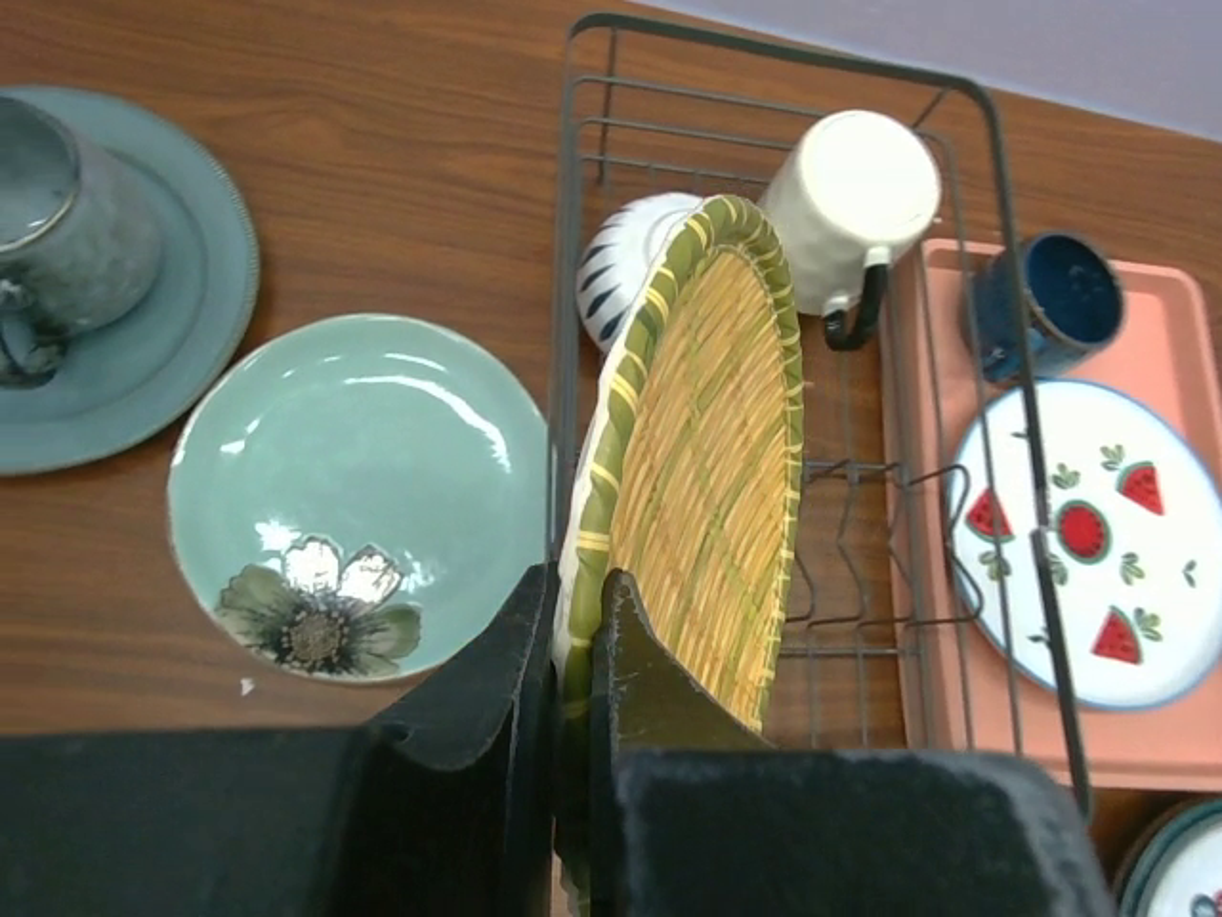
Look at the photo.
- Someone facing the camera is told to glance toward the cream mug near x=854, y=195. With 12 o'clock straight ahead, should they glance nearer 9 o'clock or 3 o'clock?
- 9 o'clock.
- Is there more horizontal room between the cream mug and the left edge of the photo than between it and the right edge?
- Yes.
